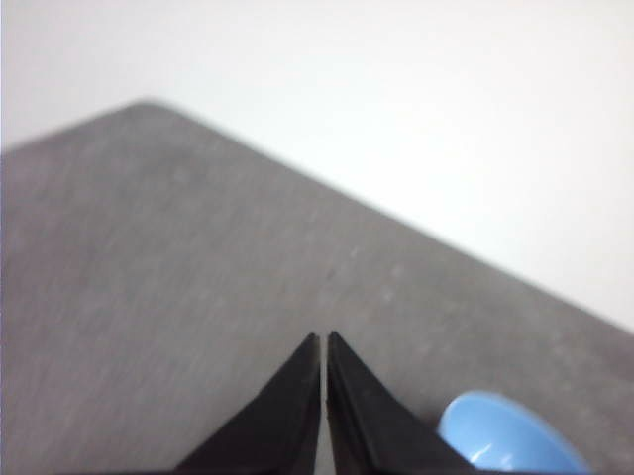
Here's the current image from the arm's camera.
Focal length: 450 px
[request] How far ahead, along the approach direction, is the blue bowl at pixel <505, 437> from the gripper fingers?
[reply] To be level with the blue bowl at pixel <505, 437>, the gripper must still advance 17.3 cm.
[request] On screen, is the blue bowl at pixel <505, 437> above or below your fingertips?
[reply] The blue bowl at pixel <505, 437> appears below the fingertips in the camera image.
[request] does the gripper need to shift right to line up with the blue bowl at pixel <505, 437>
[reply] yes
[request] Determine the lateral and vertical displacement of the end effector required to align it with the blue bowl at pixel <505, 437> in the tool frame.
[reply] To center the blue bowl at pixel <505, 437> on the tool axis, the gripper moves 14.2 cm to the right and 20.1 cm down.
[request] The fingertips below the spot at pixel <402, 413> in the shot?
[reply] No.
